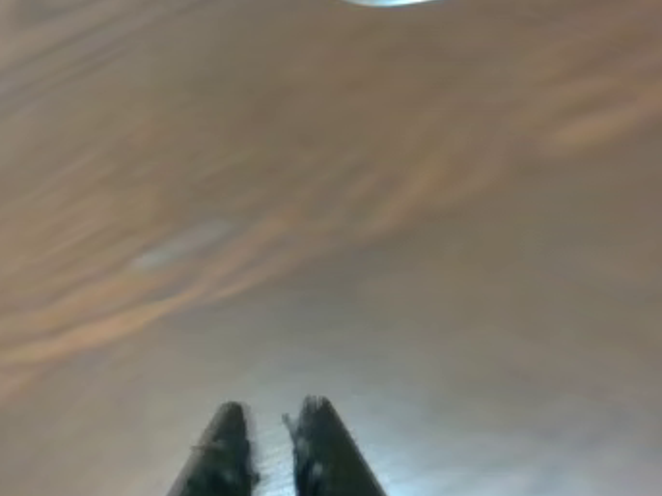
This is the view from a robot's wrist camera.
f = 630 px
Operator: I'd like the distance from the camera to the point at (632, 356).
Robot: About 37.8 centimetres.
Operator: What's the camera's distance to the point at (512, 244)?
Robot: About 39.0 centimetres.
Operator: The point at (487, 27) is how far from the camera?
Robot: About 39.5 centimetres.
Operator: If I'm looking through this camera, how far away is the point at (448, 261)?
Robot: About 39.7 centimetres.
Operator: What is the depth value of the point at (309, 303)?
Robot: About 41.2 centimetres.
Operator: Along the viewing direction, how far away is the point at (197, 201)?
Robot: About 42.6 centimetres.
